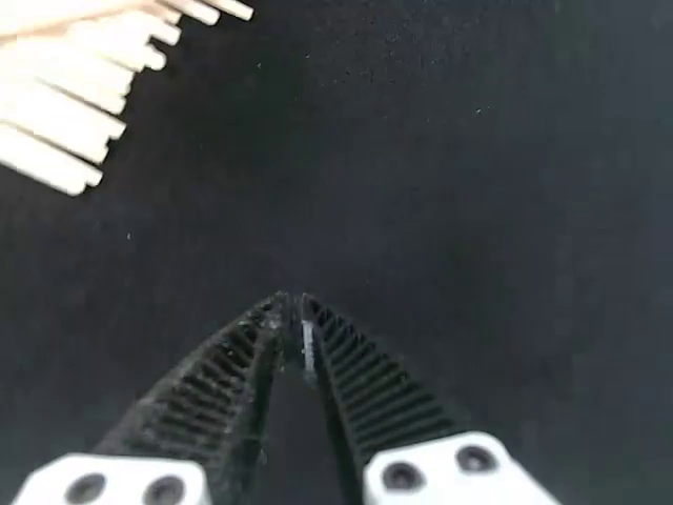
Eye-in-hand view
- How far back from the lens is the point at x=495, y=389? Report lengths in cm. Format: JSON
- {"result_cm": 23.4}
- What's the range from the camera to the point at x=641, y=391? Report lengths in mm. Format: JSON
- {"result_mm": 271}
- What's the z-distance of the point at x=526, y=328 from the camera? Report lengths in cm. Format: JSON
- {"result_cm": 24.3}
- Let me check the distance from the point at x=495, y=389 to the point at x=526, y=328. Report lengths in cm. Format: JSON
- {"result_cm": 3.5}
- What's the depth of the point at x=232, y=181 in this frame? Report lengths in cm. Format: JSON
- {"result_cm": 19.2}
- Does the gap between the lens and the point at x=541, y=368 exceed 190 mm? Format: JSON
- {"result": true}
